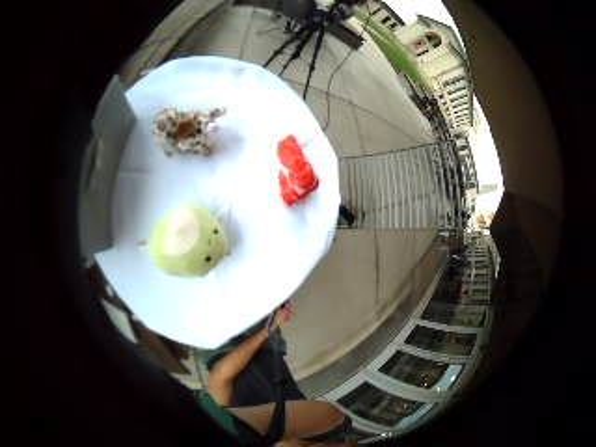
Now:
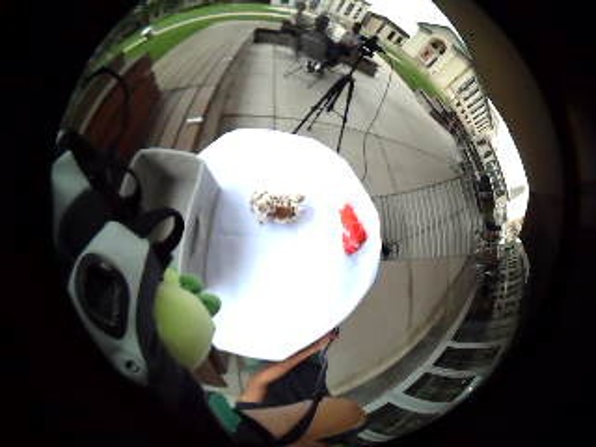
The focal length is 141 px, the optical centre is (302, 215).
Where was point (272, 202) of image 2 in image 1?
[177, 118]
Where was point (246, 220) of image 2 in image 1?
[154, 151]
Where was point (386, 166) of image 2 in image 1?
[357, 133]
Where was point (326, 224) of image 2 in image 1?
[257, 156]
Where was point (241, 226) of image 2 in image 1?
[148, 159]
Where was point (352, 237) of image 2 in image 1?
[294, 178]
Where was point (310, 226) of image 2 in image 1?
[235, 158]
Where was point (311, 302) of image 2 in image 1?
[234, 268]
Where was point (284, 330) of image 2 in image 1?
[200, 307]
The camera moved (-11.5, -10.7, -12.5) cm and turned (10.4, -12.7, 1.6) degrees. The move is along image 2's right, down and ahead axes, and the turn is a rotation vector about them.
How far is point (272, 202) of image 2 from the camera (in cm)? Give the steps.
Match in image 1: (177, 118)
Lens distortion: too large to triangulate
Depth by eye ≈ 37.5 cm
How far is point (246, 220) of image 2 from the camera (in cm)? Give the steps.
Match in image 1: (154, 151)
Lens distortion: too large to triangulate
Depth by eye ≈ 41.2 cm
